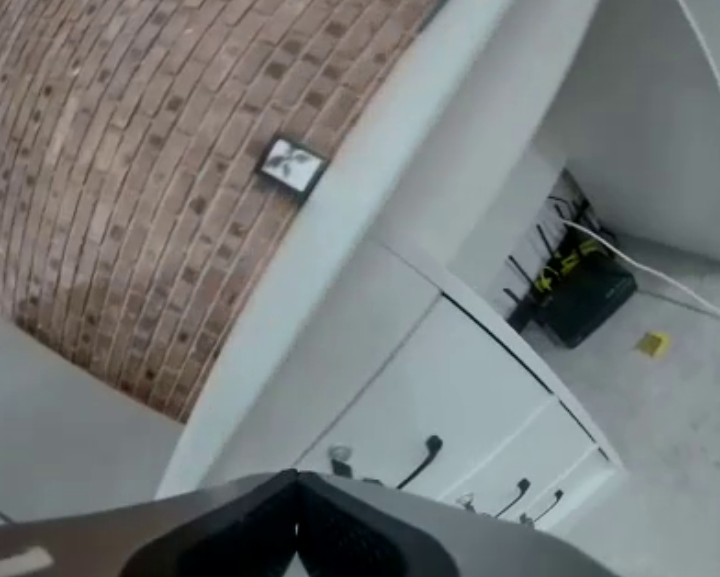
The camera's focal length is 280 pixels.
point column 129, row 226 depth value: 549mm
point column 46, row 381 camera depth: 409mm
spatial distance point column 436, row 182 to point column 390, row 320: 86mm
